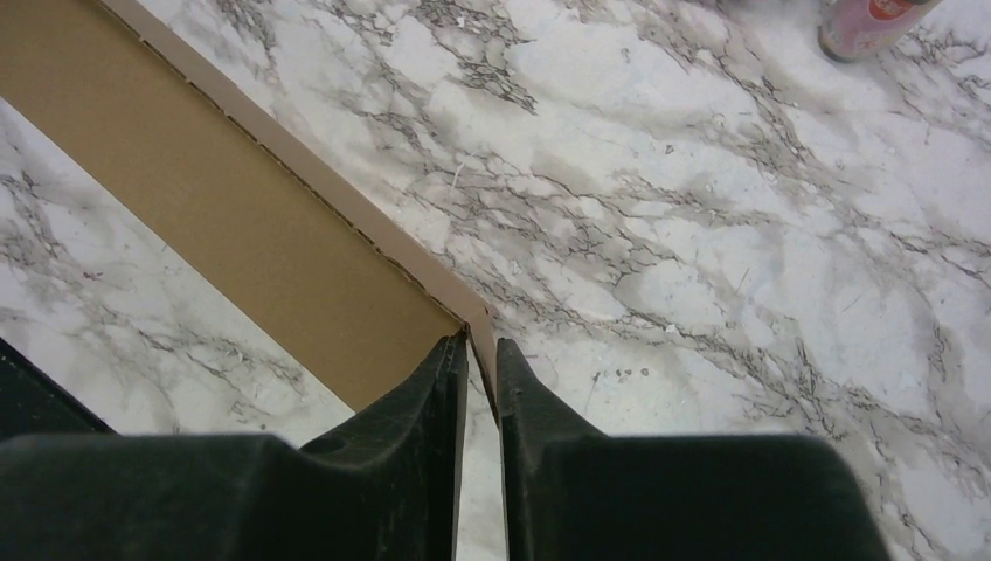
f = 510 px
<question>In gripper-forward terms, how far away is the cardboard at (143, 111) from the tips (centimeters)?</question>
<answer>Measured along the approach axis, the fingertips are short of the cardboard at (143, 111) by 9.1 centimeters.</answer>
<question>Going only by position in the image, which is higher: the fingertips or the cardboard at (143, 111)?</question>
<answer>In the image, the cardboard at (143, 111) appears higher than the fingertips.</answer>
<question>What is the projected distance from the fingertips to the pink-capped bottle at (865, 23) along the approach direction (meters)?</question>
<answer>Ignoring sideways offset, the pink-capped bottle at (865, 23) is ahead of the fingertips along the approach axis by 0.273 meters.</answer>
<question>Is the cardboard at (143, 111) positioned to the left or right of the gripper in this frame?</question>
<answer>In this image, the cardboard at (143, 111) sits on the gripper's left.</answer>
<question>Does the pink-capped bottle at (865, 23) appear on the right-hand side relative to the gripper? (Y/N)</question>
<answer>Y</answer>
